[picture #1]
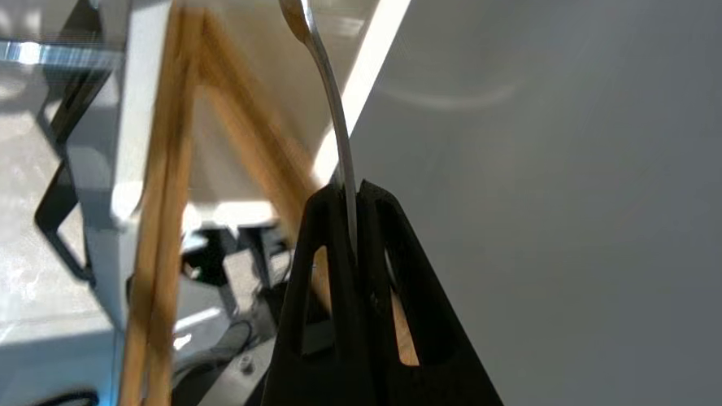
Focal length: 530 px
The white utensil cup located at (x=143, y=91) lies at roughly 14.7 centimetres from the camera.
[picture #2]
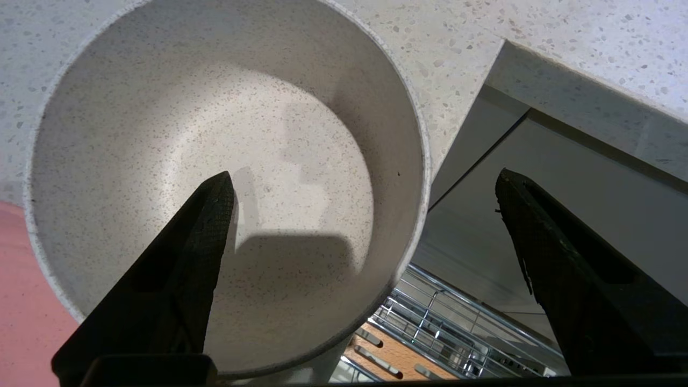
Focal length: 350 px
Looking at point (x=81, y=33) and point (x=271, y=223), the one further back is point (x=81, y=33).
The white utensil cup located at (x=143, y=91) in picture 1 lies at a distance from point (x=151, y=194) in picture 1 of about 4.0 centimetres.
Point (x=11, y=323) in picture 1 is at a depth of 103.5 centimetres.
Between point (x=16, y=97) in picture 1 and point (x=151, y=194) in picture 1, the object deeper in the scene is point (x=16, y=97) in picture 1.
